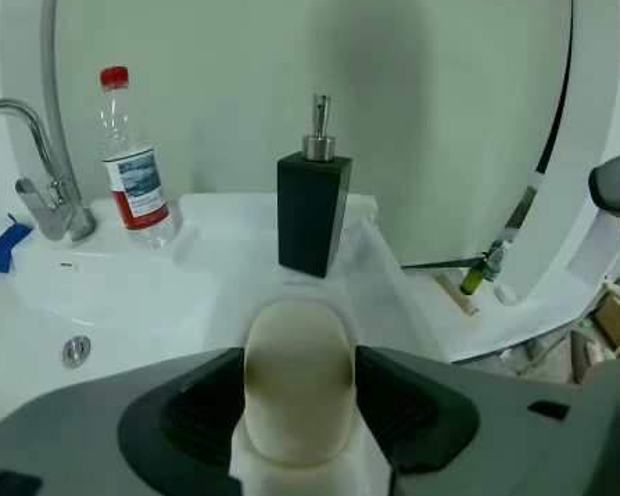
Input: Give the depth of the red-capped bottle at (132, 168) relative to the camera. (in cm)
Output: About 18.9cm
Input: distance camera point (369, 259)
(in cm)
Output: About 27.1cm
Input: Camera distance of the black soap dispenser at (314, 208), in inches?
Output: About 7.9in
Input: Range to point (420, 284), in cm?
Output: About 73.7cm
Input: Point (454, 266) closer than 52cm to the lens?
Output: No
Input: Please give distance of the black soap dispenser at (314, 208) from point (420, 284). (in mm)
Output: About 701mm
